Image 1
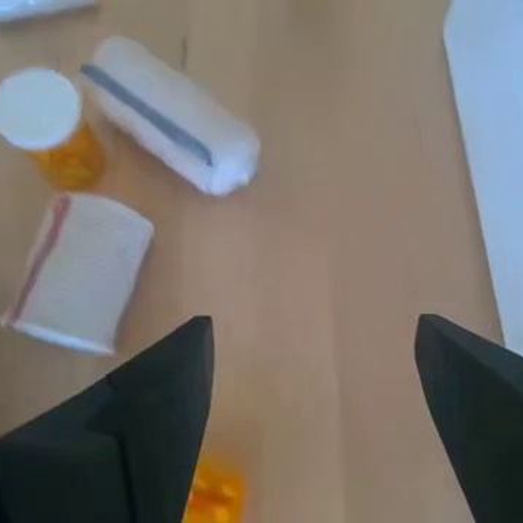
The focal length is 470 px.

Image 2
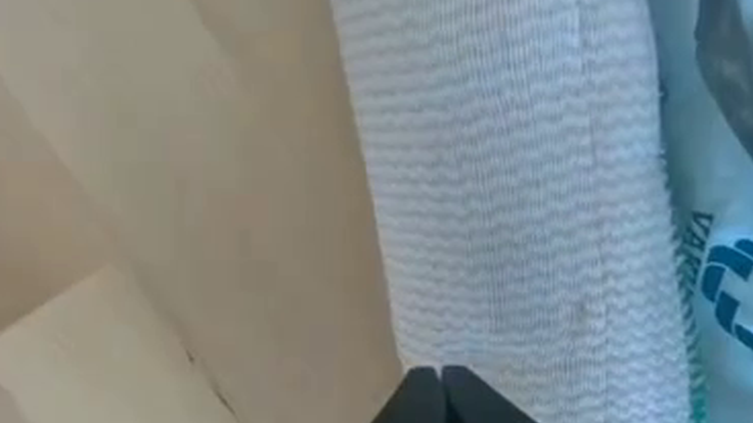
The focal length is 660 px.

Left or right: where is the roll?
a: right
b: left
a
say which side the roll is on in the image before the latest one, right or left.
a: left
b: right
a
